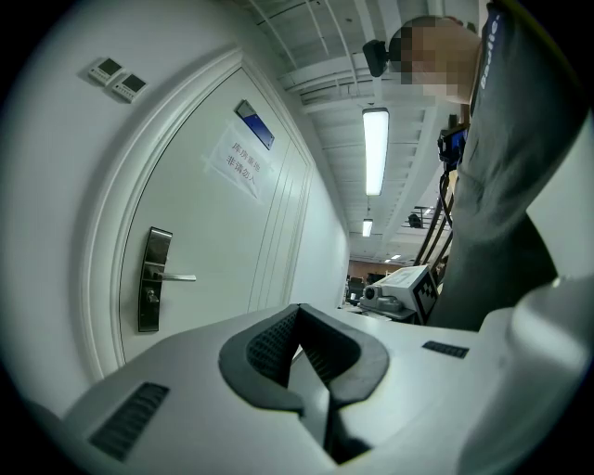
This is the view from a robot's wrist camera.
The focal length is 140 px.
Query: Estimate how far from the lens the spot at pixel (x=276, y=137) is.
Result: Approx. 0.77 meters
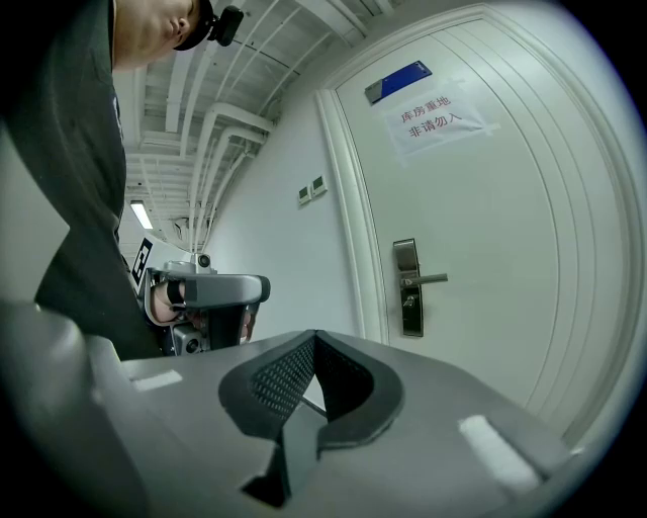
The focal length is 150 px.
Query: Estimate how far from the lens the spot at pixel (x=444, y=286) is.
Result: Approx. 0.40 meters
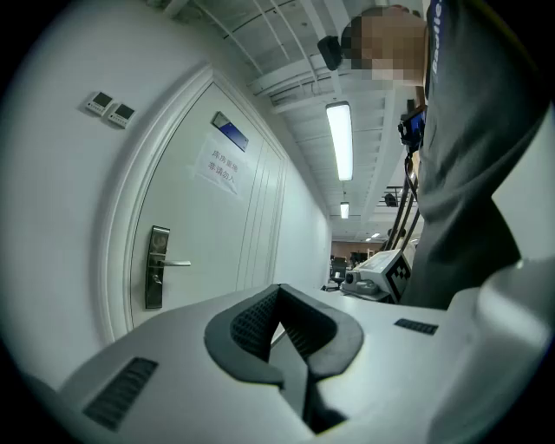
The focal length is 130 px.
Query: Estimate how far from the lens the spot at pixel (x=311, y=128) is.
Result: Approx. 1.40 meters
